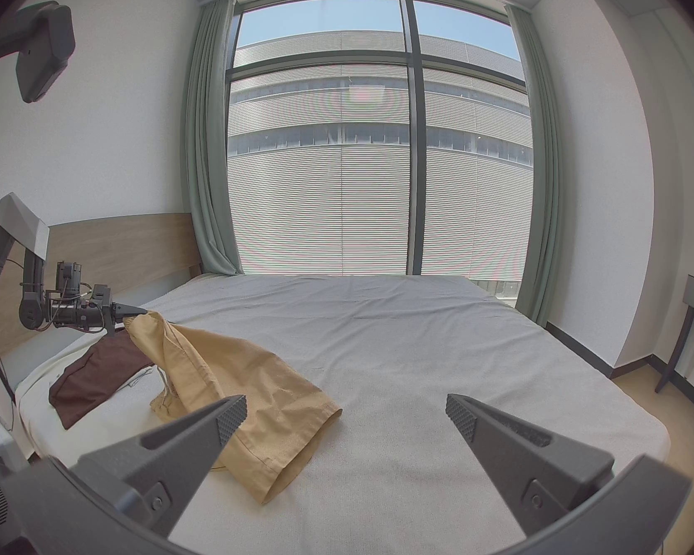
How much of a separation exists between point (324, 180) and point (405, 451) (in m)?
1.525

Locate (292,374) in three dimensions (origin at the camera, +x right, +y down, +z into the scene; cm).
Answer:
(-10.6, 18.8, 38.8)

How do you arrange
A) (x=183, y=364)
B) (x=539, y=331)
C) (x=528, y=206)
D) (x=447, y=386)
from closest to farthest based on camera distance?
(x=183, y=364), (x=447, y=386), (x=539, y=331), (x=528, y=206)

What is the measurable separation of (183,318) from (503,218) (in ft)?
6.639

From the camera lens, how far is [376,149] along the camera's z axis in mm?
1395

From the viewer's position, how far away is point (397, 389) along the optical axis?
43.9cm

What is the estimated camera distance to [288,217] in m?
1.488

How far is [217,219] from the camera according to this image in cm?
135.7

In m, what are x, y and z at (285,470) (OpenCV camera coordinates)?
(-0.097, 0.305, 0.258)

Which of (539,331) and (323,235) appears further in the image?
(323,235)

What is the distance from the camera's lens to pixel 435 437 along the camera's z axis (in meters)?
0.308

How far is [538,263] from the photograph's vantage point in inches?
49.32

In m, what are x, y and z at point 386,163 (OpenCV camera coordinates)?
(0.282, -0.809, 1.423)

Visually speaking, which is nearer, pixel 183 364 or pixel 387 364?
pixel 183 364

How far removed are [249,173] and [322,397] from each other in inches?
61.77

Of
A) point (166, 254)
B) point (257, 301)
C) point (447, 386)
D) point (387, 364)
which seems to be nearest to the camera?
point (447, 386)

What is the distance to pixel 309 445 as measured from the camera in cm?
30.8

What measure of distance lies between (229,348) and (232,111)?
1791 millimetres

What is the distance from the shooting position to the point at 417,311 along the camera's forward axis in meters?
0.860

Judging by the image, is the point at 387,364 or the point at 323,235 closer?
the point at 387,364

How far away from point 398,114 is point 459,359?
5.318ft

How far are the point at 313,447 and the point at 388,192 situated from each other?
4.977 ft

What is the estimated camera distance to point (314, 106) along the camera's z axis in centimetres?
130.7
